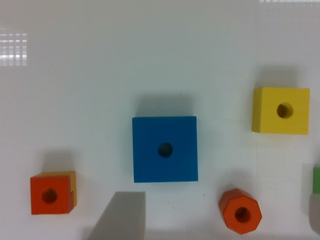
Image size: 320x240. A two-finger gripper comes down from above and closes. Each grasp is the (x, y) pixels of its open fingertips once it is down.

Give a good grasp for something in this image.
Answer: [[29, 191], [84, 189]]

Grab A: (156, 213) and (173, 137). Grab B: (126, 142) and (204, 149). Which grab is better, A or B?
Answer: B

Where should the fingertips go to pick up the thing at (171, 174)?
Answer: [[125, 147], [204, 146]]

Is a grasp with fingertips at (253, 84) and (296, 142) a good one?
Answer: Yes

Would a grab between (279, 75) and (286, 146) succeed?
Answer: Yes

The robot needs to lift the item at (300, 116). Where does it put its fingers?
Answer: [[244, 110], [310, 111]]

